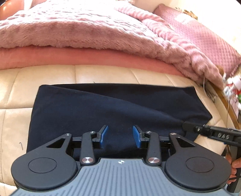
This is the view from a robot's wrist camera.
Q: What depth would a depth sensor at the camera report for the fluffy pink blanket at (x=90, y=30)? No need to be exact.
A: 32 centimetres.
Q: What's the length of the vector from the fluffy pink blanket at (x=90, y=30) to the pink quilted pillow at (x=203, y=33)? No need to be exact.
A: 165 centimetres.
Q: I'm wondering how far the salmon sheet at (x=75, y=57) is from point (x=54, y=51). No need to be exact.
A: 8 centimetres.
Q: For point (x=204, y=52) and the salmon sheet at (x=75, y=57), which is farther from the camera?
A: Point (x=204, y=52).
Q: From the camera's viewpoint, is the pink quilted pillow at (x=203, y=33) closer in than point (x=48, y=36)?
A: No.
